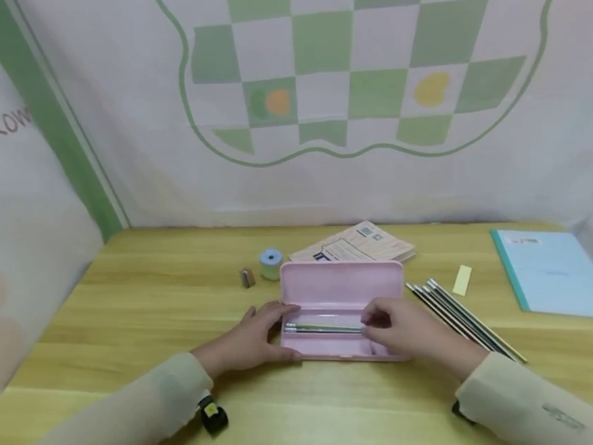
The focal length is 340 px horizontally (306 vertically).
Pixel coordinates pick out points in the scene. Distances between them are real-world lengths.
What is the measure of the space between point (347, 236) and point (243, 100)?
37.4 cm

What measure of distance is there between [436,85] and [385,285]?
1.175ft

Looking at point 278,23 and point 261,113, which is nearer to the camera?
point 278,23

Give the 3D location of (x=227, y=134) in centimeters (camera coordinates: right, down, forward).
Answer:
(-12.2, -17.3, 59.5)

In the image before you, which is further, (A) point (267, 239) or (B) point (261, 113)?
(A) point (267, 239)

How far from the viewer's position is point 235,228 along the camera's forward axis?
0.815m

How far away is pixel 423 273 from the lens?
25.69 inches

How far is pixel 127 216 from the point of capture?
0.796 metres

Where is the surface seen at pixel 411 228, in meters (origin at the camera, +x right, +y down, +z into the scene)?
(0.253, 0.015, 0.763)

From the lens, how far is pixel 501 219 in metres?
0.741

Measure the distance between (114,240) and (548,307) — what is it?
866 mm

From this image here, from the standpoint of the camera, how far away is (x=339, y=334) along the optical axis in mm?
554

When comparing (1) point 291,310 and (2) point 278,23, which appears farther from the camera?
(1) point 291,310

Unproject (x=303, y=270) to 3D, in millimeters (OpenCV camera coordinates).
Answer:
(12, 91, 582)

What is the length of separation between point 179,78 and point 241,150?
0.163 metres

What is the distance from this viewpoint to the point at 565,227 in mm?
712

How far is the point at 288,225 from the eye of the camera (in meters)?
0.816

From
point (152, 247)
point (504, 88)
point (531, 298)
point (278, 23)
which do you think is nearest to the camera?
point (278, 23)

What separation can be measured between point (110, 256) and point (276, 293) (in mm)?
392

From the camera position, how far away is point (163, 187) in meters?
0.676

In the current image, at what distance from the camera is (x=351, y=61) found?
505 millimetres

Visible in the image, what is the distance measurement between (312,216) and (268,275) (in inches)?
8.25

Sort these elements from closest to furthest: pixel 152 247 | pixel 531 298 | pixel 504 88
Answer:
pixel 504 88 → pixel 531 298 → pixel 152 247
